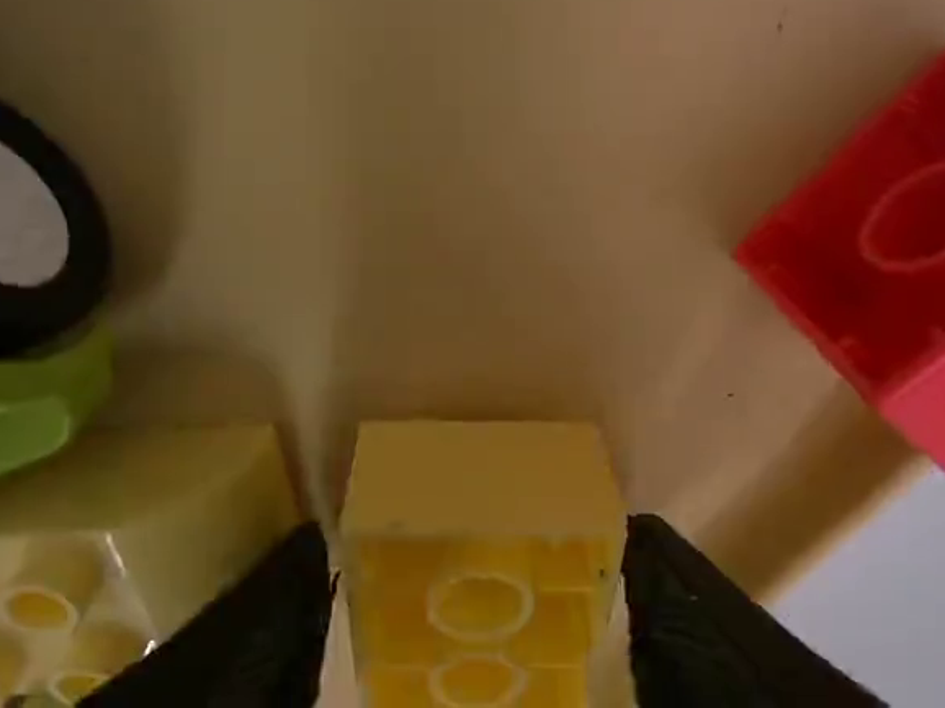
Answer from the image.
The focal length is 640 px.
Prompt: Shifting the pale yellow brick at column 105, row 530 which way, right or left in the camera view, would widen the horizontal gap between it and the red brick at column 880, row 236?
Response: left

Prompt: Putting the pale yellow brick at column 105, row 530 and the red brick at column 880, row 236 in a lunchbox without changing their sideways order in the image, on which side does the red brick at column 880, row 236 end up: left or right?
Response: right

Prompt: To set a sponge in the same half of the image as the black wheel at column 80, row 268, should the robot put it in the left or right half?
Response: left

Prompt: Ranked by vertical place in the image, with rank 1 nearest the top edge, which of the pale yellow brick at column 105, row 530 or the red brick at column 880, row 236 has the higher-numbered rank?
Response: the pale yellow brick

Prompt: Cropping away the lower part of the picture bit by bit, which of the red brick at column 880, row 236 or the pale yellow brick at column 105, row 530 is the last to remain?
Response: the red brick

